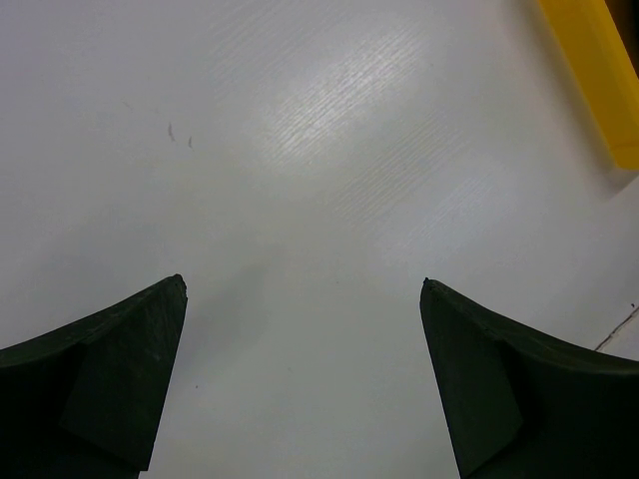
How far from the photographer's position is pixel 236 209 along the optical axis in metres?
0.340

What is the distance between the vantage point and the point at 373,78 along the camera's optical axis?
352 mm

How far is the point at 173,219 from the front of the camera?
330 mm

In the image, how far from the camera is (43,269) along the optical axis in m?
0.312

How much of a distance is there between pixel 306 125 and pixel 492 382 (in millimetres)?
293

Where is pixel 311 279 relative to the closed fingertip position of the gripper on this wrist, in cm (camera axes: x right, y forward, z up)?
(-0.5, 21.7, -1.9)

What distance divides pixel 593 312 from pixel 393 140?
32.1 cm

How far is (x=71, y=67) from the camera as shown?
0.294 m

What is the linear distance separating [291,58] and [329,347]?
0.875ft

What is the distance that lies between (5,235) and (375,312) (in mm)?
319

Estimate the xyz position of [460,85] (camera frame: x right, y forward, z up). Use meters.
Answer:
(0.132, 0.373, 0.148)

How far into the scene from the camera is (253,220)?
1.131 ft

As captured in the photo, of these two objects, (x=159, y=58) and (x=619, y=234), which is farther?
(x=619, y=234)

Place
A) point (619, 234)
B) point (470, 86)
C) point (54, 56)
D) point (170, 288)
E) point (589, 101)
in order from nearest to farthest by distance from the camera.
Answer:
point (170, 288) < point (54, 56) < point (470, 86) < point (589, 101) < point (619, 234)

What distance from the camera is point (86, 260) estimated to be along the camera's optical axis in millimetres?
319

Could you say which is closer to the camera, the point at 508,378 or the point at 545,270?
the point at 508,378

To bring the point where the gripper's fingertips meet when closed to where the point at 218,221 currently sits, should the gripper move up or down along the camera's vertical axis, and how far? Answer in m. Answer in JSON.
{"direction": "up", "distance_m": 0.035}

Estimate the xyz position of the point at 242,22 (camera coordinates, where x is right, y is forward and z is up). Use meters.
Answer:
(-0.067, 0.319, 0.179)

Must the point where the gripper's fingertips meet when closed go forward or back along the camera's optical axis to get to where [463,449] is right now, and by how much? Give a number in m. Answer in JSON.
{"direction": "back", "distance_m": 0.043}

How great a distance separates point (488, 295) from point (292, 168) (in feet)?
0.813

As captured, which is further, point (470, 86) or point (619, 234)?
point (619, 234)

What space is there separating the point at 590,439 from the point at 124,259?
33.7 centimetres

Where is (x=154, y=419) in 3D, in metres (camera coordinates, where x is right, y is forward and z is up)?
(-0.052, 0.119, -0.055)

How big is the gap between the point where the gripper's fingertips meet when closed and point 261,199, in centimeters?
20.8

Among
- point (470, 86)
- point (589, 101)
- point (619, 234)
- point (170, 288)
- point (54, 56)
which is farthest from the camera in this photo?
point (619, 234)

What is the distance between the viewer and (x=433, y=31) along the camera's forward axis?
359mm

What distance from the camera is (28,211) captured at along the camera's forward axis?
0.982ft
